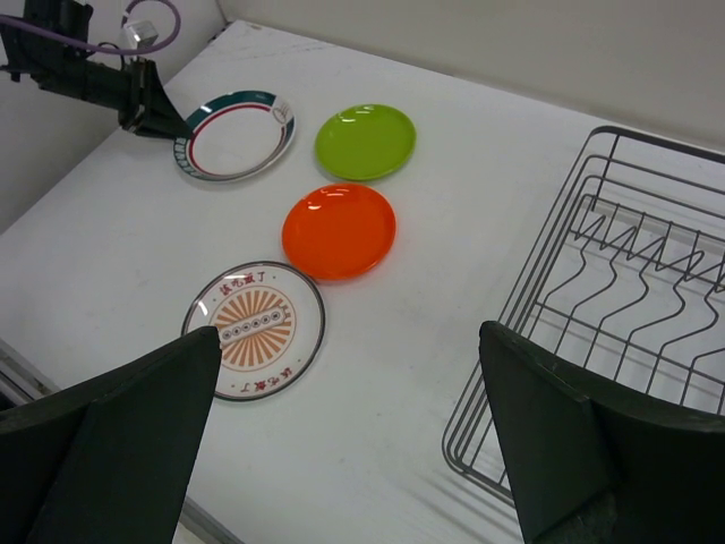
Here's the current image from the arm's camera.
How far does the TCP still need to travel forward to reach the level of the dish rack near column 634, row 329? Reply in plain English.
About 0.182 m, forward only.

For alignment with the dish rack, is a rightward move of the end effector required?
Yes

